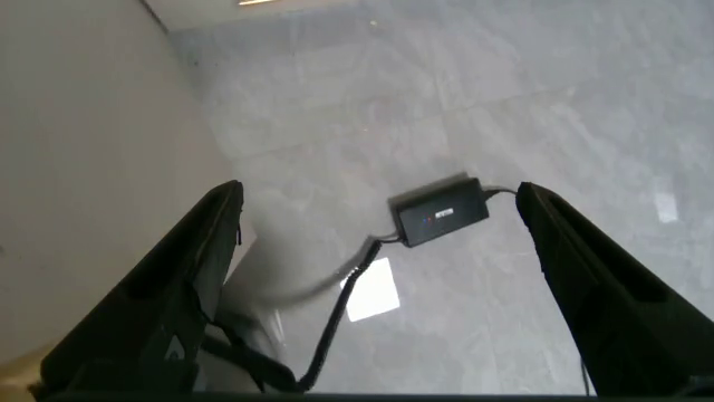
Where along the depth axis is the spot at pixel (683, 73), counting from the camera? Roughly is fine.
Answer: 1019 mm, roughly.
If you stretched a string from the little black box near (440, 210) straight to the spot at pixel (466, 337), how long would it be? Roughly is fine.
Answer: About 339 mm apart.
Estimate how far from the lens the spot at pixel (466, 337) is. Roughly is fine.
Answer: The depth is 908 mm.
